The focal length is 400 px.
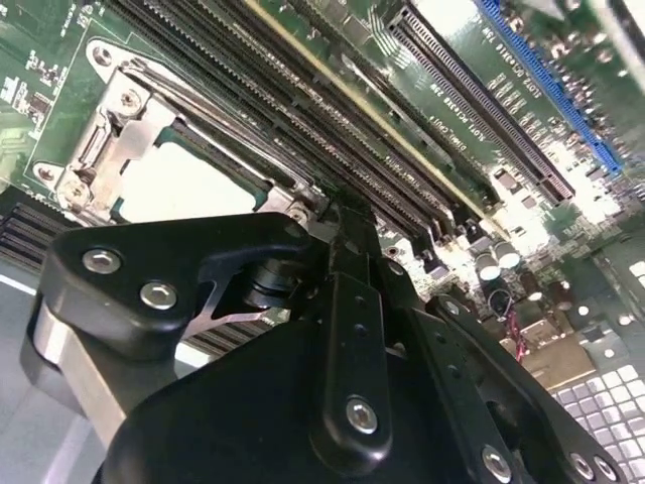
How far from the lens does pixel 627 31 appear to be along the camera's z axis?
0.052 metres

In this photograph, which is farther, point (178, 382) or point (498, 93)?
point (498, 93)

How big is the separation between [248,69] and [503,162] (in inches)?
3.66

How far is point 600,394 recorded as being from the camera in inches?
6.24

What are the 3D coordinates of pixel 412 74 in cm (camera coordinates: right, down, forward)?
(2.8, -5.1, 12.3)

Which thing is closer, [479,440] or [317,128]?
[479,440]

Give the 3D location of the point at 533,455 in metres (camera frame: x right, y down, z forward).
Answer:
(0.045, 0.046, 0.084)

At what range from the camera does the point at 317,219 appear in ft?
0.512

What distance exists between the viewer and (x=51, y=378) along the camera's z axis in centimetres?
7.7

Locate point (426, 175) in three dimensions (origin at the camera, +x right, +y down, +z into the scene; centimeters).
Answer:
(3.9, -2.3, 14.6)

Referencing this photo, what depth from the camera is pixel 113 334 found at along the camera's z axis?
6.8cm

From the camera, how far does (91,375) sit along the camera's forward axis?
66 millimetres

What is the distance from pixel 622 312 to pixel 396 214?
10.2cm

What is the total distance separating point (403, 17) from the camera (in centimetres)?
10.7

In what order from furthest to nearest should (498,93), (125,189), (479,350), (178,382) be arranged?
(125,189)
(498,93)
(479,350)
(178,382)

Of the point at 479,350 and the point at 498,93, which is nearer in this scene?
the point at 479,350

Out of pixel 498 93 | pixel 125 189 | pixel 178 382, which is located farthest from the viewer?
pixel 125 189

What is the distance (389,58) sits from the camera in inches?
4.75

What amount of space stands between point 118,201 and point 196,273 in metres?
0.089

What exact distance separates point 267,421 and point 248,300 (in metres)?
0.048

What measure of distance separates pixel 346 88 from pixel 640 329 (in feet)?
0.482

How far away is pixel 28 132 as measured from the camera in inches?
5.55

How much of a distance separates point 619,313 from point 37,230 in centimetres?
24.5
